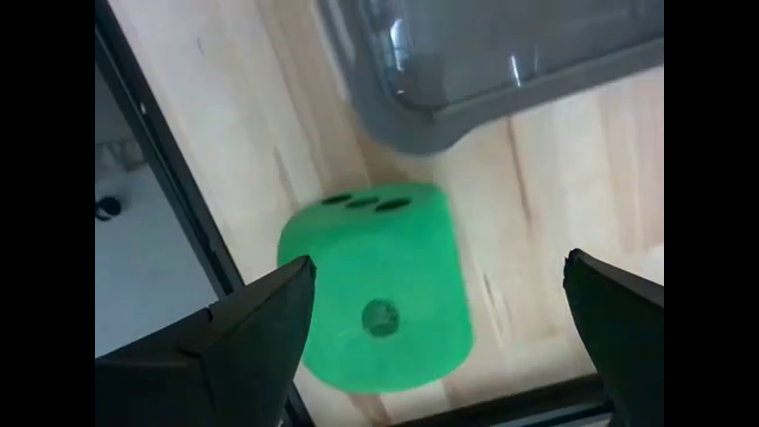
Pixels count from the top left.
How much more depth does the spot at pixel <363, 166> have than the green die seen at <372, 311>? About 6.0 cm.
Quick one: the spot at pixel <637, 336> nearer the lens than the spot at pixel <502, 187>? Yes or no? Yes.
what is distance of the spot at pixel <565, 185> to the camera About 21.5 cm.
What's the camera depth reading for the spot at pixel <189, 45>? About 20.9 cm.
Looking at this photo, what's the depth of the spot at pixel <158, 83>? About 21.7 cm.
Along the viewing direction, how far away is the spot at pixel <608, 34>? About 18.6 cm.
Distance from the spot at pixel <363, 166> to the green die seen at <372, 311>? About 9.1 cm.
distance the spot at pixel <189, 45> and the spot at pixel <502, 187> About 18.7 cm.
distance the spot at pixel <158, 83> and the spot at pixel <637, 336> About 24.4 cm.
